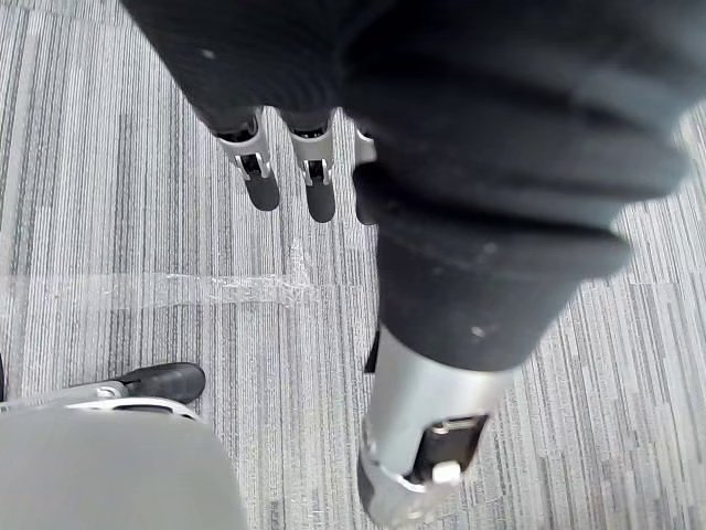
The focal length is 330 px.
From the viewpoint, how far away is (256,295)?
23.21 inches

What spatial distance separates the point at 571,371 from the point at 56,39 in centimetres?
129.0

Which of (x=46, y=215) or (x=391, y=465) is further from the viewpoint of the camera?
(x=46, y=215)

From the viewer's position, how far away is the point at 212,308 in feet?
1.836

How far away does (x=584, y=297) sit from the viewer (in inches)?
38.72

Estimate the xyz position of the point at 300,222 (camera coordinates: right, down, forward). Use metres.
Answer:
(-0.120, -0.102, 0.643)

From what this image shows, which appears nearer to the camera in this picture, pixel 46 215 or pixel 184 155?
pixel 46 215

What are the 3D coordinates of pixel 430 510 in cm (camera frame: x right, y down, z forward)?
(2.3, 8.0, 11.4)

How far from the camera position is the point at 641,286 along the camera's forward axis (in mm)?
1128

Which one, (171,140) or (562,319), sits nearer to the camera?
(171,140)

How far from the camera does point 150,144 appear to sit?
56.3 cm

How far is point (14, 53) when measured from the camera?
1.660 feet

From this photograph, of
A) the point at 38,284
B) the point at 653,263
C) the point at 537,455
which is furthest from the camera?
the point at 653,263

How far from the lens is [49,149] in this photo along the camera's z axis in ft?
1.665

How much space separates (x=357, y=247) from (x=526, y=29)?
65.0 centimetres

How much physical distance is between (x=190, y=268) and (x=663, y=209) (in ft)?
5.336

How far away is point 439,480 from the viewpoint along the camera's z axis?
0.097m

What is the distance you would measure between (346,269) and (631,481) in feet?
3.355

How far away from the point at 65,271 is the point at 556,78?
647mm

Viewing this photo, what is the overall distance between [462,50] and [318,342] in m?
0.607

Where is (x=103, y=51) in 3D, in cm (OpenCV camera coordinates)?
(-43.5, -37.5, 55.7)

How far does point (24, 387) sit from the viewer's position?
17.97 inches

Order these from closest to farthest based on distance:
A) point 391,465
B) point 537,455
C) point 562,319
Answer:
point 391,465, point 537,455, point 562,319
